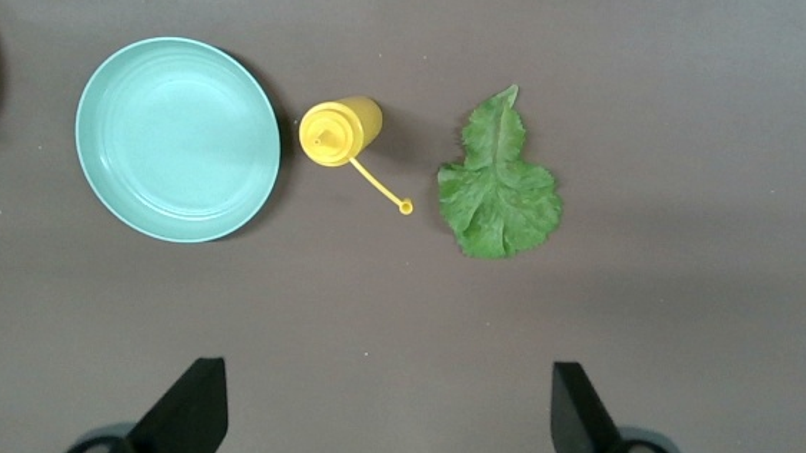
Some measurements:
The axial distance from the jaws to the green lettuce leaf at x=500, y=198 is 38.3 cm.
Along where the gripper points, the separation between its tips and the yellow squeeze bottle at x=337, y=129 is 24.0 cm.
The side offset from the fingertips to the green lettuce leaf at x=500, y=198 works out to 8.2 cm to the right.
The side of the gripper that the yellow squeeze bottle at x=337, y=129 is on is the left.
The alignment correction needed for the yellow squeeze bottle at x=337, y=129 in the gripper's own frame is 5.4 cm to the left and 6.2 cm up.
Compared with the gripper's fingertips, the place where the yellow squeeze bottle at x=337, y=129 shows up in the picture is higher.
